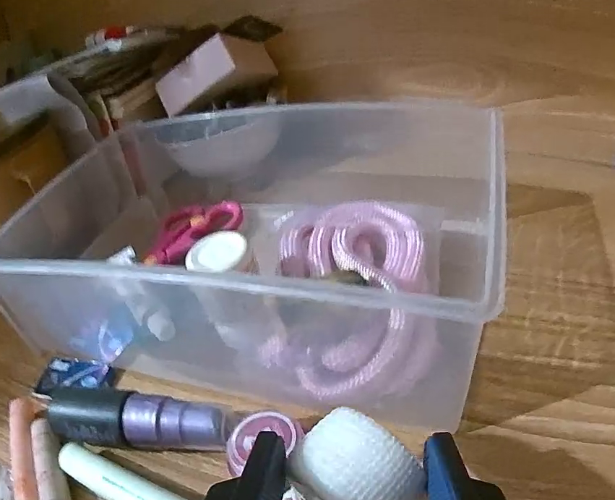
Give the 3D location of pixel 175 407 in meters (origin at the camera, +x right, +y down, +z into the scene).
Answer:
(-0.054, 0.061, 0.166)

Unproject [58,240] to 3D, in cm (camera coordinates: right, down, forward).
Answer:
(-15.9, -1.3, 25.5)

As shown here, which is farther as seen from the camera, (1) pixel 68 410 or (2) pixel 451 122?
(2) pixel 451 122

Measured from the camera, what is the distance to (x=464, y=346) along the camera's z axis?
4.71 inches

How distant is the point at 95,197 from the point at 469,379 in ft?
0.859

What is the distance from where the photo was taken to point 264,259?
26.5 cm

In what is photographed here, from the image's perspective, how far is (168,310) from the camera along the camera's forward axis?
0.520ft

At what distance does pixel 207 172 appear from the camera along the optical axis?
314 mm

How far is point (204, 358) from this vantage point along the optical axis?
176mm

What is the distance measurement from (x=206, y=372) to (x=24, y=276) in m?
0.100

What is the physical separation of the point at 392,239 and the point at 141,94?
0.240 meters

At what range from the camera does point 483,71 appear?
0.306 m

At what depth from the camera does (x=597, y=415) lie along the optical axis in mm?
144

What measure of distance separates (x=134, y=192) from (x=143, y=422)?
203 mm

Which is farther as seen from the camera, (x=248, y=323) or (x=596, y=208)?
(x=596, y=208)

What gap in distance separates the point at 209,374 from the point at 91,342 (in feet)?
0.233

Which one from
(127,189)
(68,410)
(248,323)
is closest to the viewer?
(248,323)

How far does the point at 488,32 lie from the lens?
0.287 meters

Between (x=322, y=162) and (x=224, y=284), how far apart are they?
0.516ft

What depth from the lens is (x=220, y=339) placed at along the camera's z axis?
162 mm

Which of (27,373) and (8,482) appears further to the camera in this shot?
(27,373)

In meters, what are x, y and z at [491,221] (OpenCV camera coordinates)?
(0.060, -0.011, 0.138)

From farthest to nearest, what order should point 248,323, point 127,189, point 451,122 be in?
point 127,189, point 451,122, point 248,323
